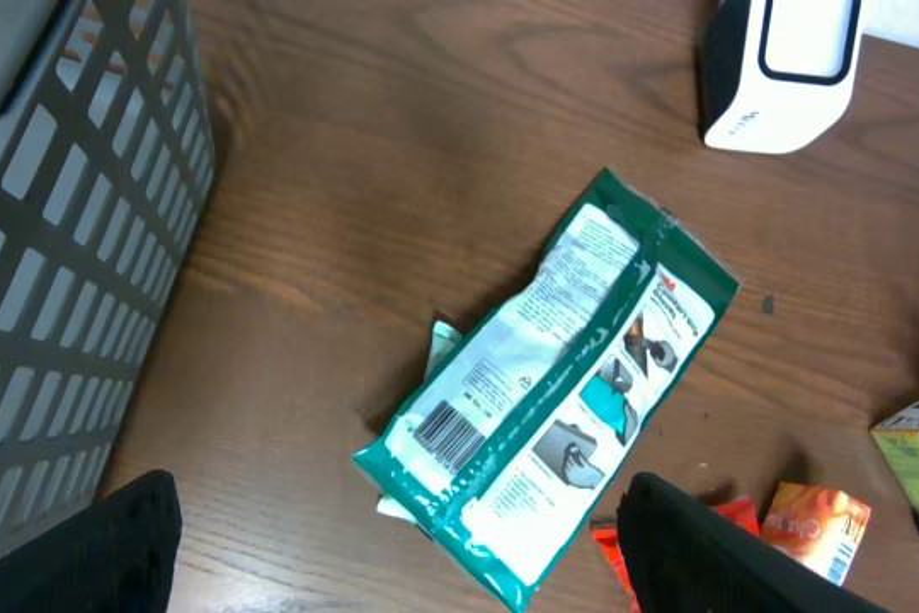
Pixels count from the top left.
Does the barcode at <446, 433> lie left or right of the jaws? right
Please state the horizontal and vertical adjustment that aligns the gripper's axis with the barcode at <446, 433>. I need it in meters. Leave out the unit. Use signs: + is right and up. [0.031, -0.146]
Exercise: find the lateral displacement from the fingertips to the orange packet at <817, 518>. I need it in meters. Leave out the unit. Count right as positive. 0.271
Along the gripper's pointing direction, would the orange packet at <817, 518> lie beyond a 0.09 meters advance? yes
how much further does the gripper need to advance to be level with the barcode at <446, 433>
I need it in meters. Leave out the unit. 0.200
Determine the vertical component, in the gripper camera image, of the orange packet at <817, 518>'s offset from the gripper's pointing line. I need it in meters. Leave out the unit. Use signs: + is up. -0.204
